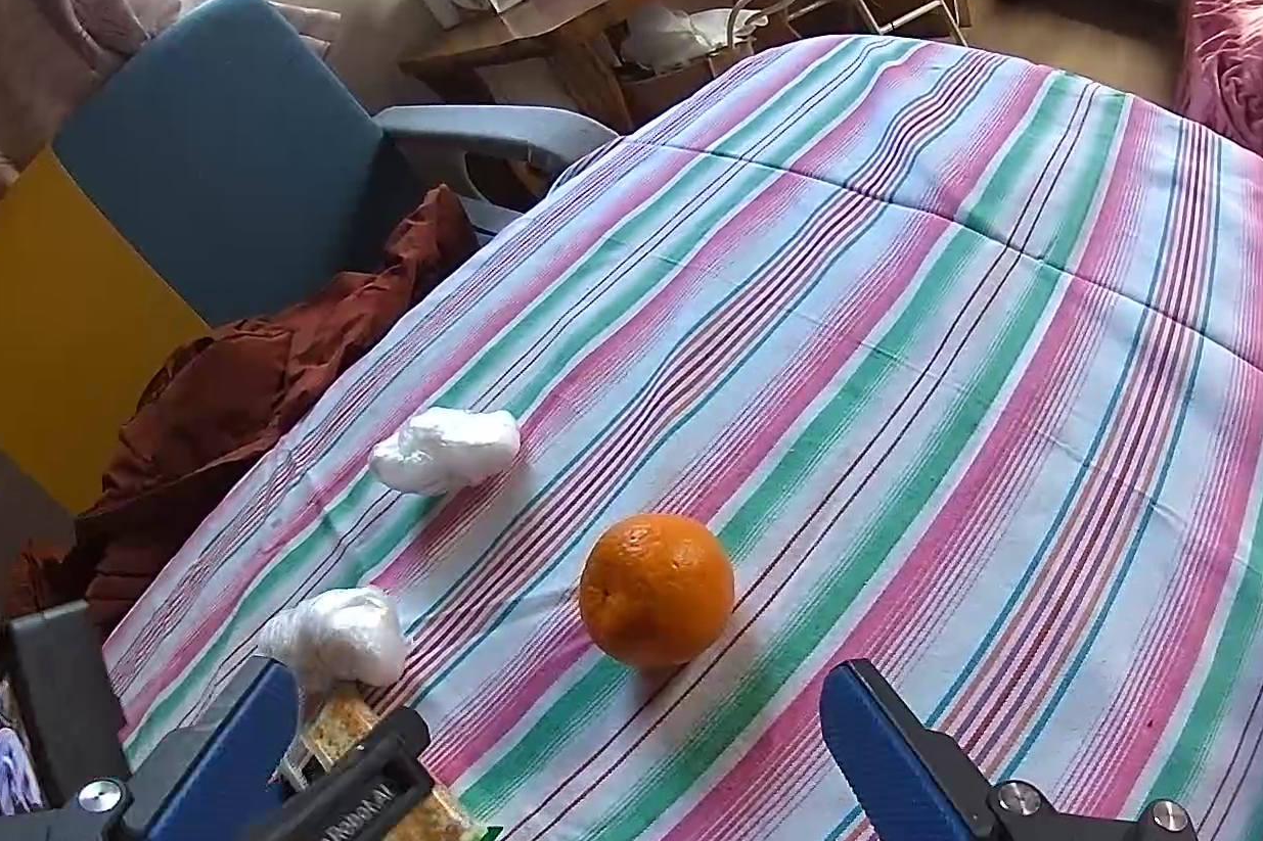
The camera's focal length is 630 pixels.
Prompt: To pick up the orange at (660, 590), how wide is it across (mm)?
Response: 48

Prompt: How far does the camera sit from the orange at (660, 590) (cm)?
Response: 17.9

